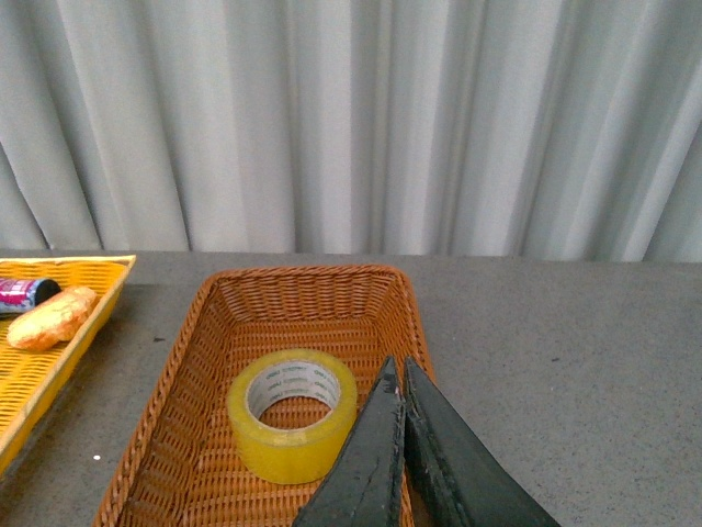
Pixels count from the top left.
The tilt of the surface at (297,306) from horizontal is 68°.
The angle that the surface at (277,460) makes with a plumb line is 0°.
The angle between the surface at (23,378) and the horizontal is 3°.
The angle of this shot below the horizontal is 31°.
